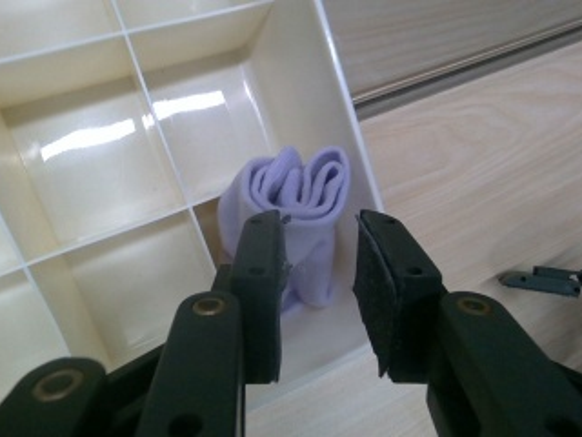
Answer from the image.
Input: If you measured straight from the point at [186, 264] to the point at [113, 104] with a ruler, what would you get?
Output: Roughly 8.1 centimeters
Input: Is the point at [6, 376] in excess of 39 centimeters from the lens? Return a boolean.
Output: False
Input: Could you estimate how far the point at [186, 264] is from the camera?
Output: Roughly 19.1 centimeters
Input: The point at [51, 75] and the point at [397, 175]: how much farther off is the second one?
Output: Roughly 8.7 centimeters
Input: In three-dimensional space, how far apart are the point at [397, 175] and the point at [6, 376]?
Output: Roughly 21.8 centimeters
Input: What's the straight distance from the point at [50, 339] over to the point at [377, 403]?
Output: Roughly 18.0 centimeters
Input: closest to cam between the point at [377, 403] and the point at [113, 104]?
Output: The point at [113, 104]
